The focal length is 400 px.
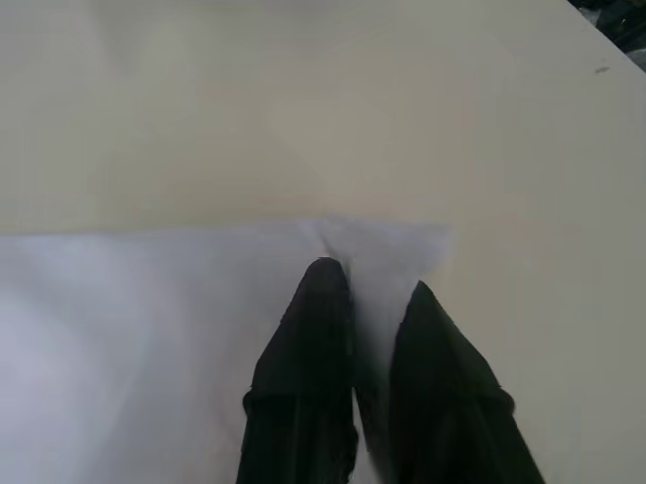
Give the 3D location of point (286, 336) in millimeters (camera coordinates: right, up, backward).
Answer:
(-6, -15, -65)

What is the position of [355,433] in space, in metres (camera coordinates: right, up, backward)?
(0.006, -0.033, -0.068)

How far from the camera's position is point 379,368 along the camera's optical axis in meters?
0.07

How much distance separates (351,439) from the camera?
0.07 meters

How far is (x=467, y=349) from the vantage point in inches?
2.53

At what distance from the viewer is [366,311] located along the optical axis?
73 mm

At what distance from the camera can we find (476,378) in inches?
2.48

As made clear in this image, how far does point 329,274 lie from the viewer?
0.241 feet

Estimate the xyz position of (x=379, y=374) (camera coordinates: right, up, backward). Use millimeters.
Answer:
(9, -22, -66)

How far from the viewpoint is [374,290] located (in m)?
0.07

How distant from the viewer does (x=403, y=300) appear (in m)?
0.07

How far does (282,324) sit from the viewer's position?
6.9 centimetres
